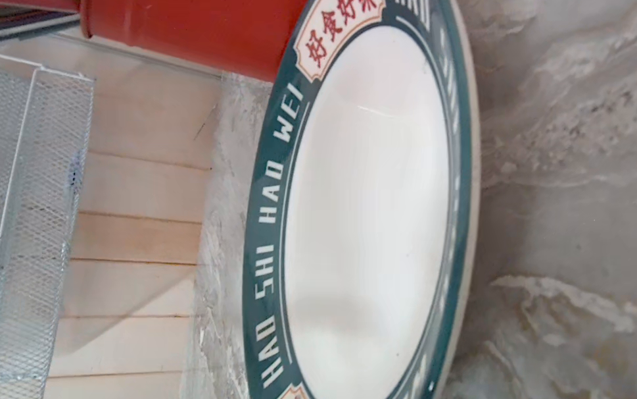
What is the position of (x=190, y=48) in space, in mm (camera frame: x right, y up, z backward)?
(-64, 74, -247)

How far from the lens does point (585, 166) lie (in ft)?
0.30

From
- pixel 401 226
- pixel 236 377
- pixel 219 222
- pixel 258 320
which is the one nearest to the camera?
pixel 401 226

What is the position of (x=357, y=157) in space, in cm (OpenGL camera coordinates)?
(1.7, 1.7, -18.4)

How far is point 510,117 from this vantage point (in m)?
0.12

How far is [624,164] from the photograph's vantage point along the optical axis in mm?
82

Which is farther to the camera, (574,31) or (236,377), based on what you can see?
(236,377)

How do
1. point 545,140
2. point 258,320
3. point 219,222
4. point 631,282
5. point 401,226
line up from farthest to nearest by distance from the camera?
point 219,222
point 258,320
point 401,226
point 545,140
point 631,282

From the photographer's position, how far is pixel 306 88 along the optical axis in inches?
8.98

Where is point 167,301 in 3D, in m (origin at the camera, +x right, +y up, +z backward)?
(-0.191, -0.126, -0.657)

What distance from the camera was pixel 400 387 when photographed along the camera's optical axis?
130 millimetres

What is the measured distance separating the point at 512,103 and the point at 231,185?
379mm

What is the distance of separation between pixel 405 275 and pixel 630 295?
0.240 feet

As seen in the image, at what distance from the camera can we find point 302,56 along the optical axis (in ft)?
0.74

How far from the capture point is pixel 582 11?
3.76 inches

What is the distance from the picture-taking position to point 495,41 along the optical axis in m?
0.12

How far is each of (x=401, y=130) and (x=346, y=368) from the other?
8.6 centimetres

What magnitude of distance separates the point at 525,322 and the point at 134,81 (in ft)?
2.04

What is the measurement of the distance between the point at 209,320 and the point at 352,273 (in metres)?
0.33

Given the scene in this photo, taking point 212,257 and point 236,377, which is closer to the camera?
point 236,377

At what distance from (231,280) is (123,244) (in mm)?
278

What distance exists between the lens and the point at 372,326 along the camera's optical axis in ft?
0.52

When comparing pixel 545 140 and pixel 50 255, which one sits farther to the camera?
pixel 50 255
